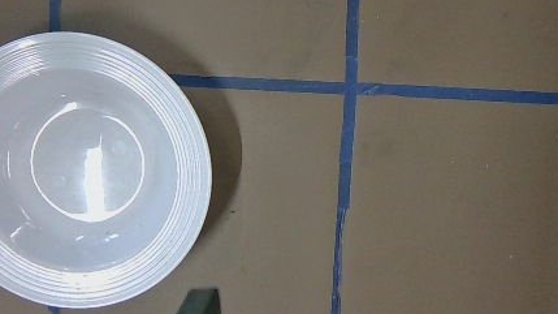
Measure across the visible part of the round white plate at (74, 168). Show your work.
Real size ≈ 22.2 cm
Edge pixels: (74, 33), (74, 306)
Apparent size = 306 − 33 = 273 px
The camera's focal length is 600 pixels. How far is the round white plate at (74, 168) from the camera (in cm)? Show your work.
Depth = focal length × real size / apparent size = 600 × 22.2 / 273 = 48.8 cm
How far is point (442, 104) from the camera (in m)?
0.503
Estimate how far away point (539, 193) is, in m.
0.511
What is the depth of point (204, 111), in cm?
50.5
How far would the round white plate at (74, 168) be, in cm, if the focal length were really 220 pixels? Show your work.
Depth = focal length × real size / apparent size = 220 × 22.2 / 273 = 17.9 cm
